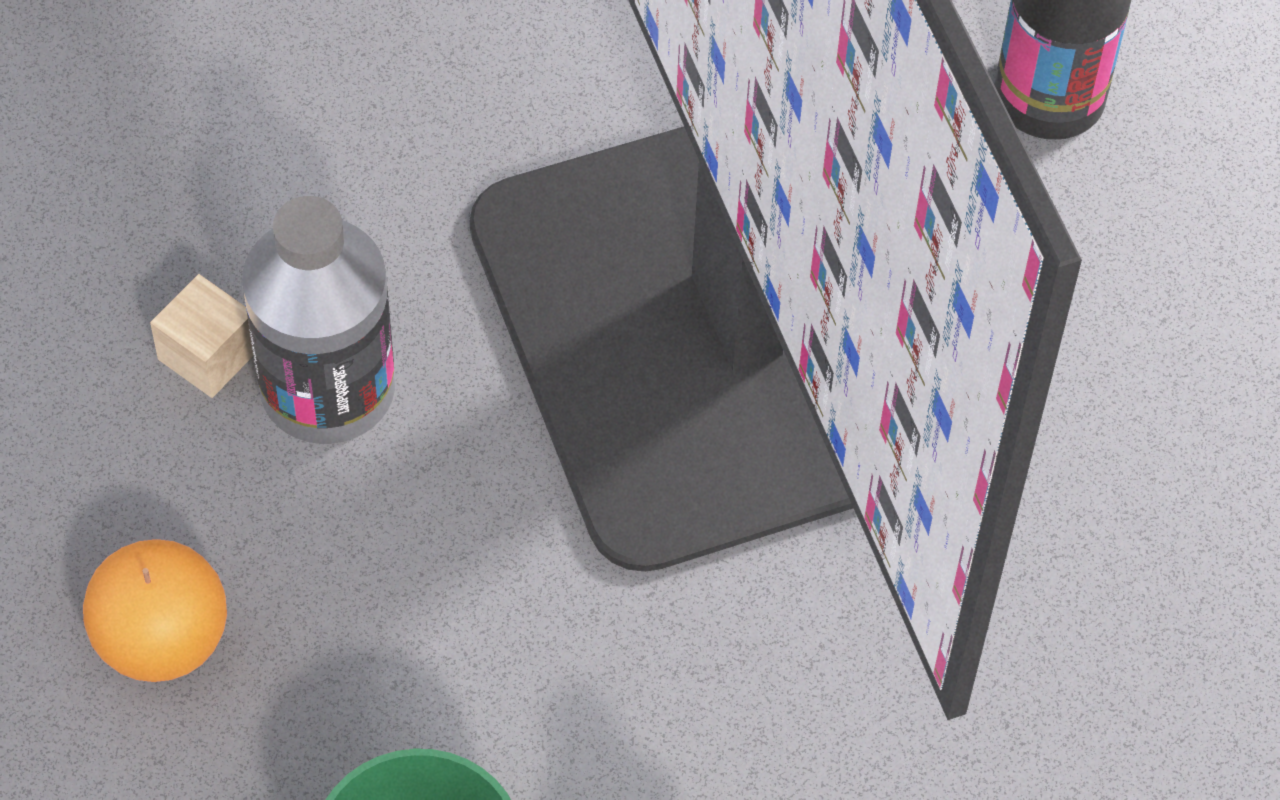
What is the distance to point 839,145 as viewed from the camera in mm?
1226

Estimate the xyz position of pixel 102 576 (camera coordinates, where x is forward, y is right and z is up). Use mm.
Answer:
(1452, -234, -77)

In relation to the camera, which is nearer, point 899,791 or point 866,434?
point 866,434

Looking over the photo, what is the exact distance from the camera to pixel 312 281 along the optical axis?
4.754ft

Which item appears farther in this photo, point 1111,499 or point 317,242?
point 1111,499

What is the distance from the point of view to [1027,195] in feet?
3.410

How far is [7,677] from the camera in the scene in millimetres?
1483

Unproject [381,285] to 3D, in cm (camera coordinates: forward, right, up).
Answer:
(147.3, -11.4, 5.1)

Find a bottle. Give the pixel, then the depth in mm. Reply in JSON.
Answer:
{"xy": [319, 324], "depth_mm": 1458}

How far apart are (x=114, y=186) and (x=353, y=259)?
0.670ft

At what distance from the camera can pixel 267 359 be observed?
1494 millimetres

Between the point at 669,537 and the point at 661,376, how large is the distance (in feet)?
0.276

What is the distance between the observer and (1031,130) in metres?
1.634

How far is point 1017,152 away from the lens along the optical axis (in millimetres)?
1047

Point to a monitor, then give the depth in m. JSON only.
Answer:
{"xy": [851, 277], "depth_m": 1.264}

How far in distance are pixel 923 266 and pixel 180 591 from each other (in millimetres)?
428

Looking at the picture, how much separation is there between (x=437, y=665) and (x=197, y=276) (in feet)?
0.715

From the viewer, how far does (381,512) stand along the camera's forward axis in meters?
1.528
